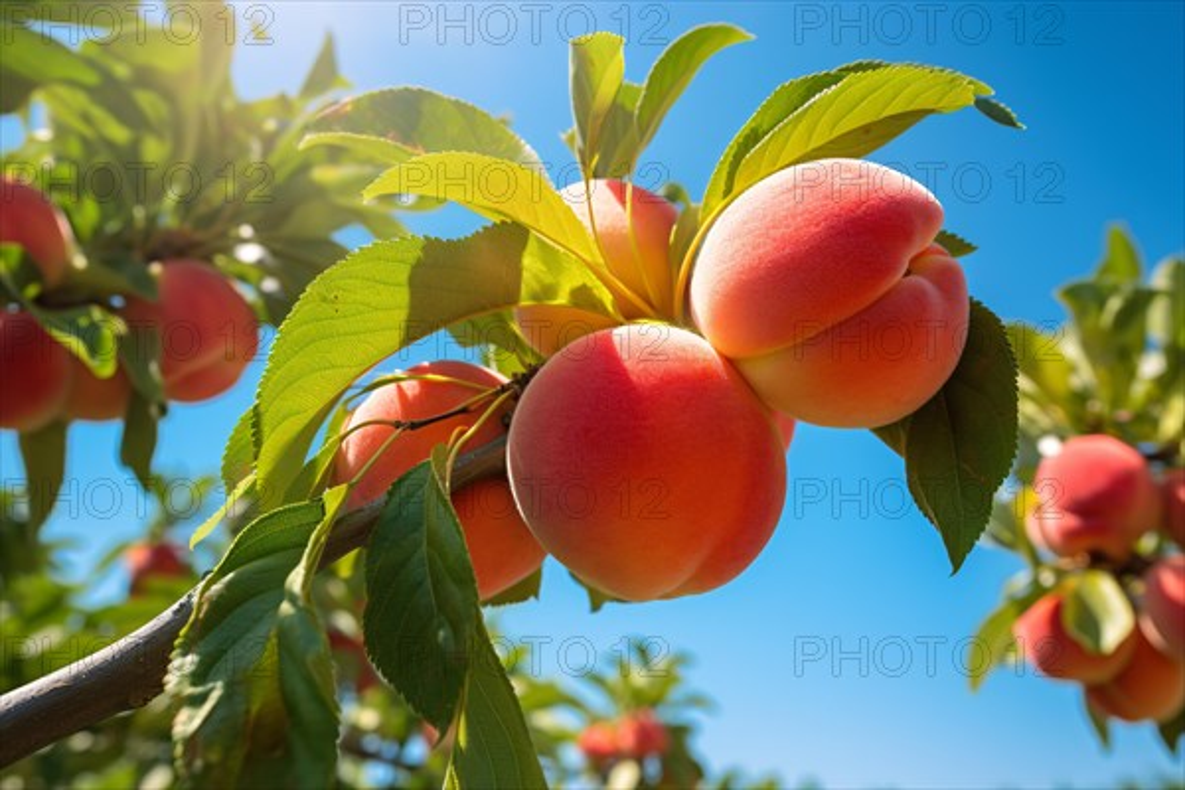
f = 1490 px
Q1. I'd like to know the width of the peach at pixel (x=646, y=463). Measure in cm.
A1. 7.2 centimeters

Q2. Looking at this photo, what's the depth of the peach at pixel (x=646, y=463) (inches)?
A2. 14.5 inches

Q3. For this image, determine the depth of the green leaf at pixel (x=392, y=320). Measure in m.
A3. 0.388 meters

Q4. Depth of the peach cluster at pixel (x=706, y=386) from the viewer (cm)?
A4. 38.0 centimeters

